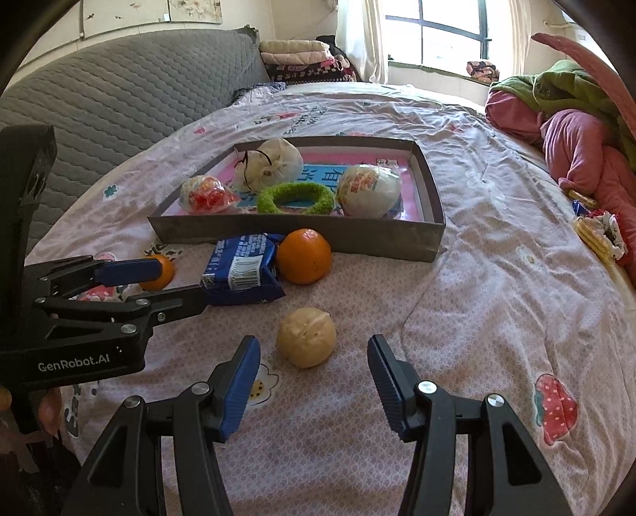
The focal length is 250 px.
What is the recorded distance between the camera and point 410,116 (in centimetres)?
50.3

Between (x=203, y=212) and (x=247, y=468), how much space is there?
0.222 m

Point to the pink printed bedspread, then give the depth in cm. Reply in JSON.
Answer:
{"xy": [497, 286], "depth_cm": 15.9}

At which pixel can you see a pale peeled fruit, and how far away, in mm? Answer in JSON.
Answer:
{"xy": [306, 337], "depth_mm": 126}

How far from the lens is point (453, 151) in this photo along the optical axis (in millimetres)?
356

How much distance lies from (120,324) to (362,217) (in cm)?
16.3

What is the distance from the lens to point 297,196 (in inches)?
9.56

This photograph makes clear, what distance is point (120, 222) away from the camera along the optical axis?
0.293 m

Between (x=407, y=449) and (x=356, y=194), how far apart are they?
0.560 feet

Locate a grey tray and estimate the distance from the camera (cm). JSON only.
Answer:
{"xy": [371, 238], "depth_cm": 18.2}

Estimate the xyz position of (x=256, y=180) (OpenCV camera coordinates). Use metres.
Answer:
(-0.065, -0.108, 0.248)

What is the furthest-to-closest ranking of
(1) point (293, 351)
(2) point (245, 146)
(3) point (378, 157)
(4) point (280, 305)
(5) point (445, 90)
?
(5) point (445, 90), (2) point (245, 146), (3) point (378, 157), (4) point (280, 305), (1) point (293, 351)

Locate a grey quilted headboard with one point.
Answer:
(99, 103)

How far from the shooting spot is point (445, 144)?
1.241ft

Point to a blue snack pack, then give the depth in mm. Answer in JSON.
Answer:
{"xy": [243, 268], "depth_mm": 162}

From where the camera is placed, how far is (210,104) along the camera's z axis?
895 mm

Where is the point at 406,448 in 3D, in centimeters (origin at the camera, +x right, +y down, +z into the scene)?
(4.7, 8.9, 9.8)

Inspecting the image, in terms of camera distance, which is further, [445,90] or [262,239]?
[445,90]

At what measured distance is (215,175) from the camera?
13.28 inches

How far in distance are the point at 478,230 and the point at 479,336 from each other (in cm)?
12.9

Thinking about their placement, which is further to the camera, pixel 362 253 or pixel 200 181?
pixel 200 181

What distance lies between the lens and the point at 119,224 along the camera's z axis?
0.951 feet
